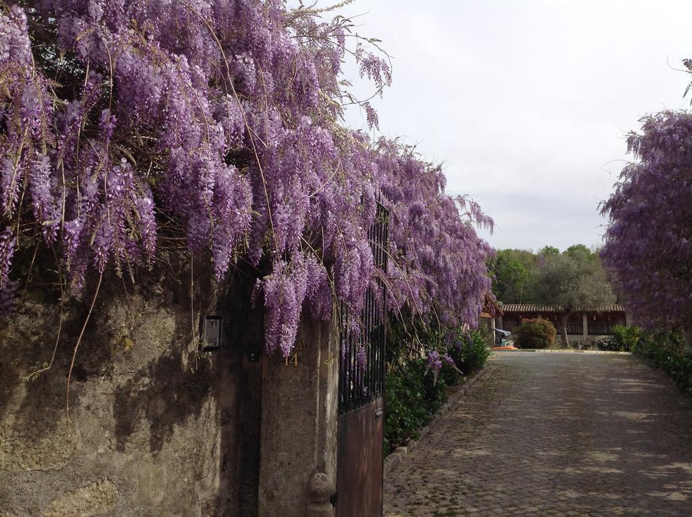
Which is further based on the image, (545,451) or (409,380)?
(409,380)

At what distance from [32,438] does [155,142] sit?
1324mm

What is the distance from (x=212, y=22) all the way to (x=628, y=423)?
10076mm

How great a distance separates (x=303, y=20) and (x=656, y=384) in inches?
588

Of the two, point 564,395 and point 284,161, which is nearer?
point 284,161

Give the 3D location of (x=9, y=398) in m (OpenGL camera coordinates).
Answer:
(-1.32, -0.55, -2.23)

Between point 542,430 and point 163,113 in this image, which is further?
point 542,430

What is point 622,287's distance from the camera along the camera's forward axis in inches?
576

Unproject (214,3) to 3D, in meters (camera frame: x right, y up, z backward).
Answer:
(-0.67, 1.29, -2.88)

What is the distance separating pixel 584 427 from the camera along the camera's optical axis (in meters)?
9.73

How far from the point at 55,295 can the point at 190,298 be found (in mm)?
681

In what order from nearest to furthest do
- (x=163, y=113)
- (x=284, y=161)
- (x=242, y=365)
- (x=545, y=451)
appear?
1. (x=163, y=113)
2. (x=284, y=161)
3. (x=242, y=365)
4. (x=545, y=451)

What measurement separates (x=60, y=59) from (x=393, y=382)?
7810 millimetres

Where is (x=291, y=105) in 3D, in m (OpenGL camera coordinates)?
(-0.31, 0.87, -3.24)

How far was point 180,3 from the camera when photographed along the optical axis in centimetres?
257

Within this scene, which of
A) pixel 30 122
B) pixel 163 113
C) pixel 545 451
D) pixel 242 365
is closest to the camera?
pixel 30 122

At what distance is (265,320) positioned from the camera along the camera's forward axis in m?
3.34

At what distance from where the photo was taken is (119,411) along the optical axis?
2.58 m

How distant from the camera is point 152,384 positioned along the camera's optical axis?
274 cm

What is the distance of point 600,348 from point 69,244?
35.4 m

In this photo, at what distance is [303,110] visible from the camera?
3.30 metres

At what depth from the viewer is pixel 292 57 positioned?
3182mm

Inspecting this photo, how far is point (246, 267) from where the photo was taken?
3383 millimetres
